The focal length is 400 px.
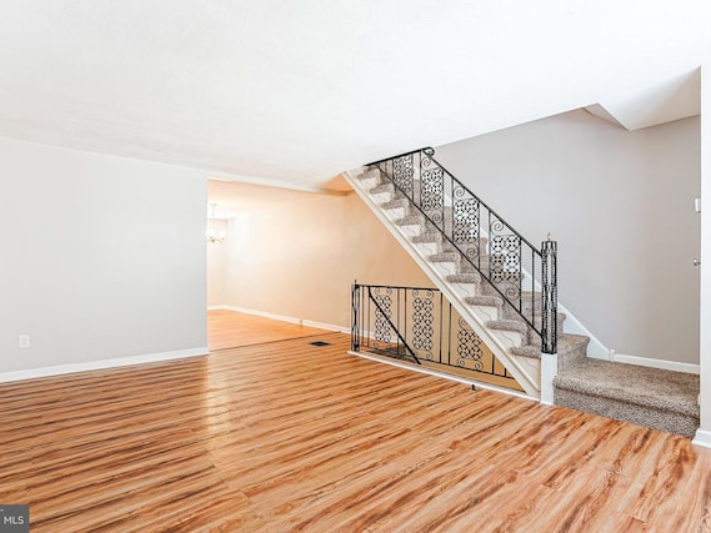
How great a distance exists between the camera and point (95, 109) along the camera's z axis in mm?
3162

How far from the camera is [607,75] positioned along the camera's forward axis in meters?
2.74

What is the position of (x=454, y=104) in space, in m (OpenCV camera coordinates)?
(0.79, -1.31, 3.22)

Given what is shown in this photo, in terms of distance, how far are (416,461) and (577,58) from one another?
2.65 metres

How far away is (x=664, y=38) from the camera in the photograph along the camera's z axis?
7.48 ft

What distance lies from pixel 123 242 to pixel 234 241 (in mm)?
5665

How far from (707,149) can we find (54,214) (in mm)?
5714

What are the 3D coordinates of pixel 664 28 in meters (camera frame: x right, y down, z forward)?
(1.65, -1.28, 2.18)

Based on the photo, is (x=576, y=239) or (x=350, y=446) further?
(x=576, y=239)

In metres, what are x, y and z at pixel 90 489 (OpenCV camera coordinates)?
(-1.38, 1.17, 2.02)

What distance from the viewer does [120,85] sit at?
2752 millimetres

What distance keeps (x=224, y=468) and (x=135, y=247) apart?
338 centimetres

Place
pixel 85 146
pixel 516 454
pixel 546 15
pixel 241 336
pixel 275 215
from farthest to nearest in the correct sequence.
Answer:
pixel 275 215 → pixel 241 336 → pixel 85 146 → pixel 516 454 → pixel 546 15

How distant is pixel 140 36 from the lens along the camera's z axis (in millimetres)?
2152

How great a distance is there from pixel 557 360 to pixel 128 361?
4.60 meters

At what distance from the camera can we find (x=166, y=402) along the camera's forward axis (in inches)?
132

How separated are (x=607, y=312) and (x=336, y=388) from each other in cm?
289

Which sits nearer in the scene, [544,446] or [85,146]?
[544,446]

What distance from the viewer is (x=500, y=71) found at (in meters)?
2.68

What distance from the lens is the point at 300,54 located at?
2387 mm

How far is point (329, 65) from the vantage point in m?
2.53

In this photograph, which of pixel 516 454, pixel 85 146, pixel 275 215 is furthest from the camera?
pixel 275 215

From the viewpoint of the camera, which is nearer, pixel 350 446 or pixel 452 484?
pixel 452 484
